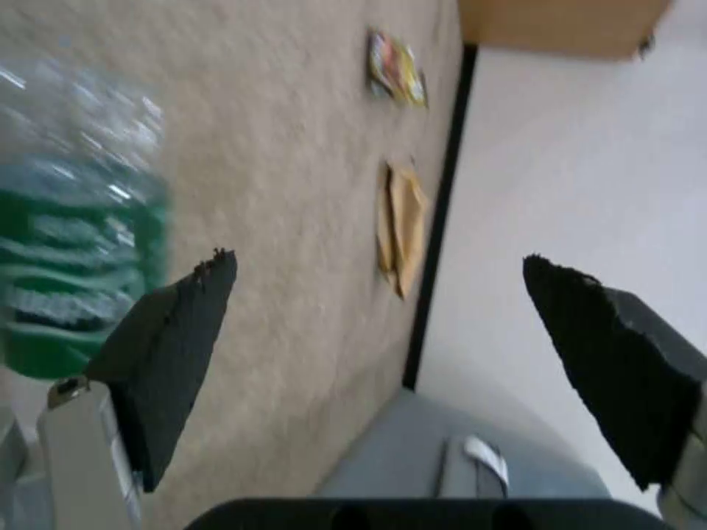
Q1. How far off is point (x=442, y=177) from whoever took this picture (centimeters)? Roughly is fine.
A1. That's 113 centimeters.

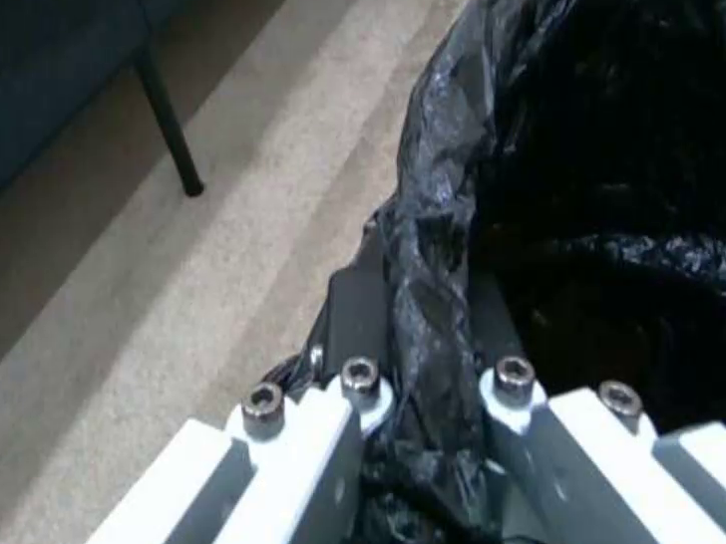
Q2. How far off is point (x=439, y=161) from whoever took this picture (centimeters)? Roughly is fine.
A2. That's 11 centimeters.

